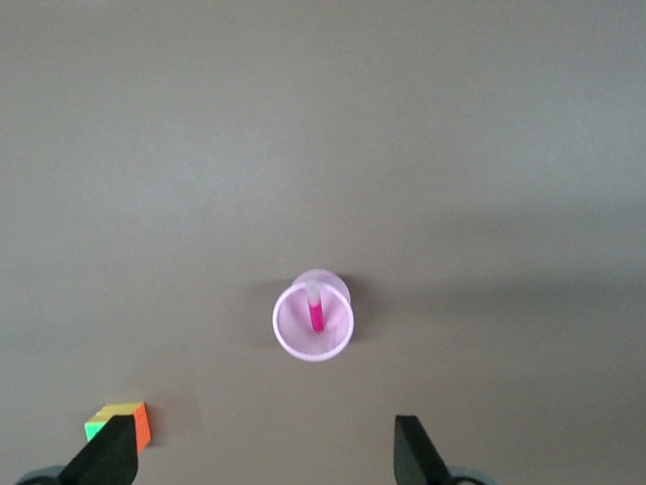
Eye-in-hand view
move needed by the fingertips to reach the pink marker at <311, 286>, gripper frame
(A) 0.029 m right, 0.025 m up and 0.314 m forward (B) 0.029 m left, 0.025 m down and 0.314 m forward (C) 0.029 m right, 0.025 m down and 0.314 m forward (D) 0.029 m left, 0.025 m up and 0.314 m forward
Answer: A
